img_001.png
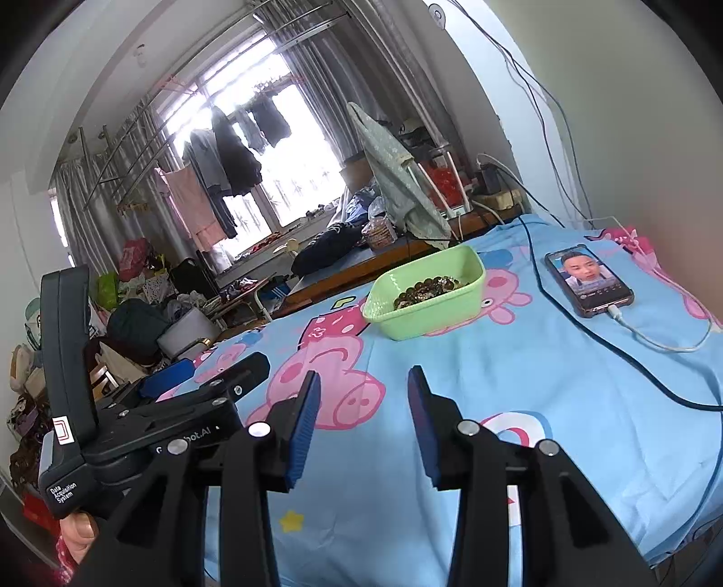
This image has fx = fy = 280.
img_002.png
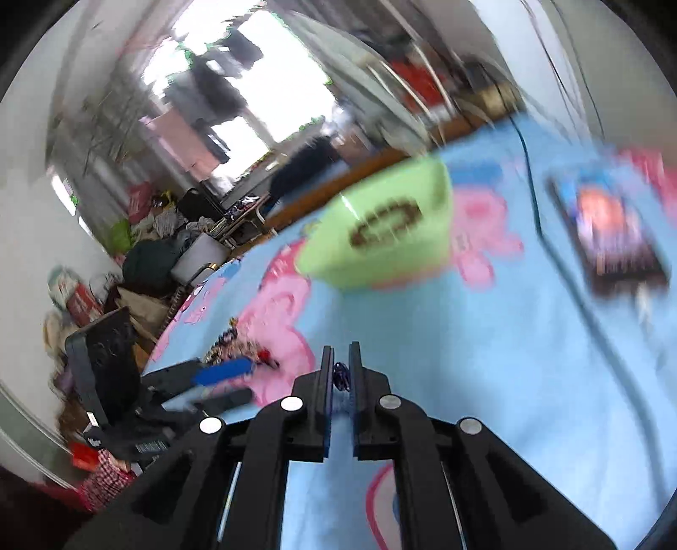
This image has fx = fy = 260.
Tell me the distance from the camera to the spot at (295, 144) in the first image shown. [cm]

Somewhere near 187.6 cm.

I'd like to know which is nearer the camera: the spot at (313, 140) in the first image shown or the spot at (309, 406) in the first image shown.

The spot at (309, 406) in the first image shown, I think.

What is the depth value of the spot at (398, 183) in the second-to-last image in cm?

60.1 cm from the camera.

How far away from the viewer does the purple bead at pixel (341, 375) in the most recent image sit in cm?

About 11.6 cm from the camera.

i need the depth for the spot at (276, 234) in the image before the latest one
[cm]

Maybe 215.7 cm.

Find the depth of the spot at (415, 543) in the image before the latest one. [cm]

Roughly 14.2 cm from the viewpoint.

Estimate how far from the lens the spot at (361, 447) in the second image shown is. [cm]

It's 6.6 cm away.

